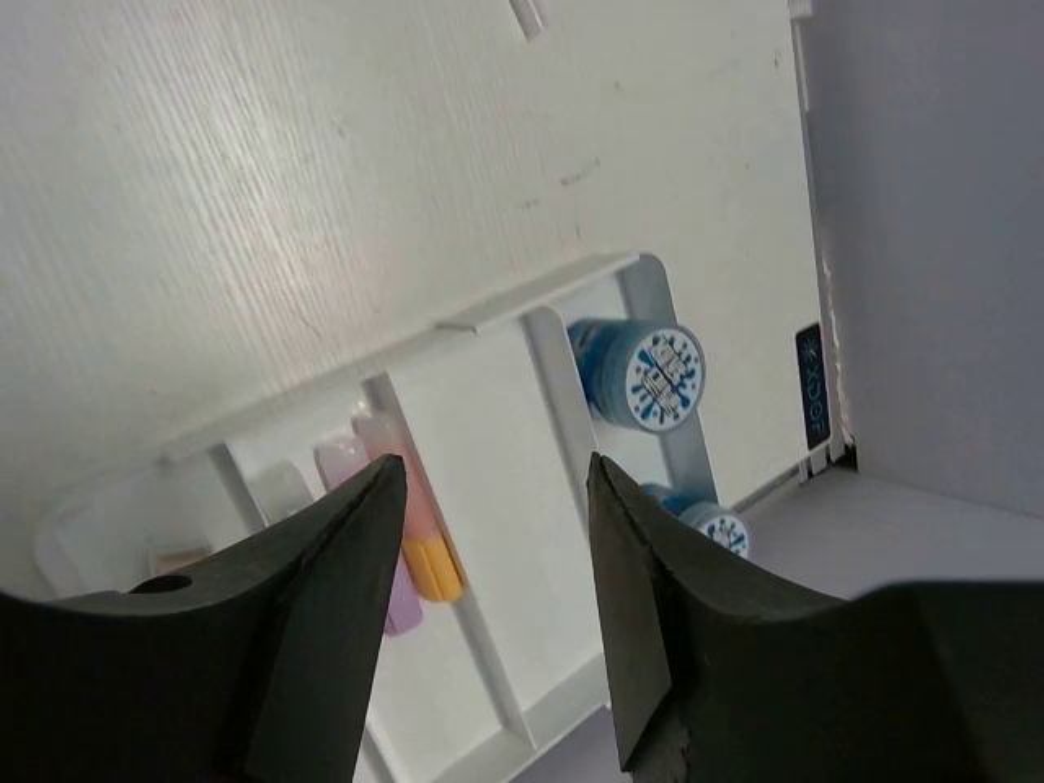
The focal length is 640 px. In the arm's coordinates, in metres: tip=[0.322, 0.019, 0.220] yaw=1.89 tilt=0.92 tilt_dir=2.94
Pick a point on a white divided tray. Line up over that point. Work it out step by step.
White divided tray: at (480, 689)
Spot straight below the gripper: (295, 392)
Offset right in the picture ≈ 0.109 m
Offset up in the picture ≈ -0.198 m
Picture right, in the arm's axes = (cos(yaw), sin(yaw)) = (cos(1.89), sin(1.89)) = (-0.314, 0.949)
Picture up, in the arm's axes = (-sin(yaw), cos(yaw)) = (-0.949, -0.314)
Move = offset right × picture right + offset up × picture up = 0.109 × (-0.314, 0.949) + (-0.198) × (-0.949, -0.314) = (0.154, 0.166) m
Goal = tip + move = (0.322, 0.019) + (0.154, 0.166) = (0.476, 0.185) m
Distance to move = √(0.154² + 0.166²) = 0.226 m
Lined up to begin with (within 0.02 m)? 0.226 ≥ 0.02, so no
